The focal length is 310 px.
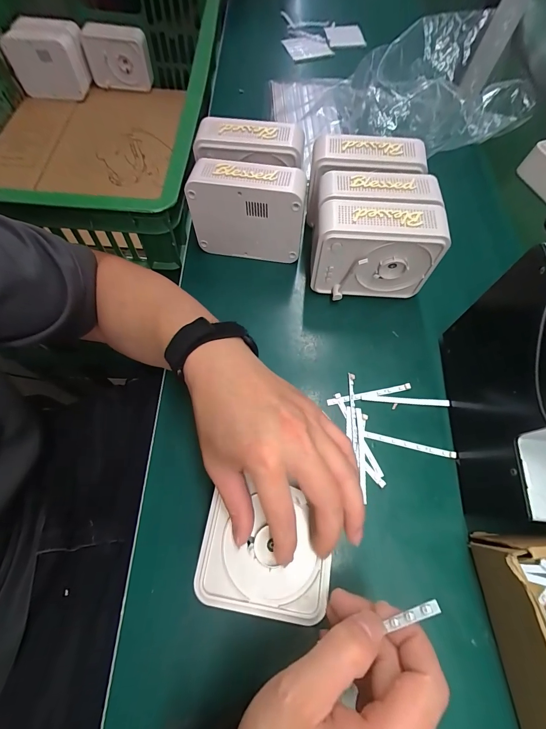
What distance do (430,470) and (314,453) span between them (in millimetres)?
162

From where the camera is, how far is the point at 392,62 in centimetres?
43.6

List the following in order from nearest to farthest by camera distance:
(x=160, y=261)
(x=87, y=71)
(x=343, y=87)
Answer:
(x=160, y=261) → (x=343, y=87) → (x=87, y=71)

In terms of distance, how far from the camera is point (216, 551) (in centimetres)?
23.4

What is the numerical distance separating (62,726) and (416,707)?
1.269 ft

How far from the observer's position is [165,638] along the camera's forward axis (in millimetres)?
269

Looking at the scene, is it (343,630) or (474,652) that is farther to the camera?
(474,652)

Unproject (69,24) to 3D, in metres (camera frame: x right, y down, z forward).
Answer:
(-0.412, -0.687, 0.634)

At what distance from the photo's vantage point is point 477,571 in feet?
0.862

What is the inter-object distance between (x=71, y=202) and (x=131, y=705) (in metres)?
0.443

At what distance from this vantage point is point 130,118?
672mm

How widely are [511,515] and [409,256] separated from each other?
0.251 meters

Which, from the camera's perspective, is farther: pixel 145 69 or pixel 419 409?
pixel 145 69

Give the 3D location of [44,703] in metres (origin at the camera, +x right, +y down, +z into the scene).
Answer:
(-0.241, 0.358, 0.332)

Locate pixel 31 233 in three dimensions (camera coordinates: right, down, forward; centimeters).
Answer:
(-21.0, -11.4, 27.2)

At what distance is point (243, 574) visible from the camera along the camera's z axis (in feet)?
0.750

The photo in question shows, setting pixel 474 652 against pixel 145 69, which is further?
pixel 145 69

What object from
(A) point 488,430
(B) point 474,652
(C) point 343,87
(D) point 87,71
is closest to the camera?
(B) point 474,652

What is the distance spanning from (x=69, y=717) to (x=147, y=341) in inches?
15.53

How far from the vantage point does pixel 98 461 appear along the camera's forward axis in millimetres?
456

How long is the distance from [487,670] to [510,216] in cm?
59.7

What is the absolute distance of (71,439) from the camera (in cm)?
45.6

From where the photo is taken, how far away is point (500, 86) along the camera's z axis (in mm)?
368
